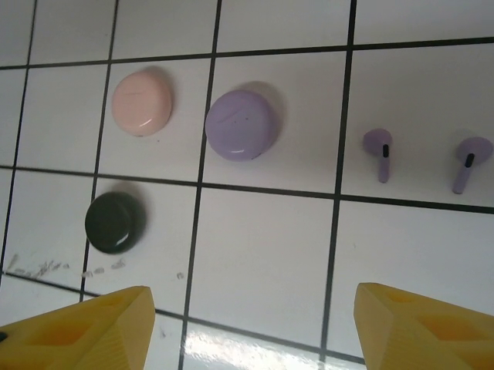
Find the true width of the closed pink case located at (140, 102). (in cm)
4.8 centimeters
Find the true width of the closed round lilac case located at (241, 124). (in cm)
4.8 centimeters
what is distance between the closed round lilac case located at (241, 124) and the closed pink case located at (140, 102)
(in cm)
8.5 centimeters
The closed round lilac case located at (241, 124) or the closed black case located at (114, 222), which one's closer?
the closed round lilac case
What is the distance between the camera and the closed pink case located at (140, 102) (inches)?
9.0 inches
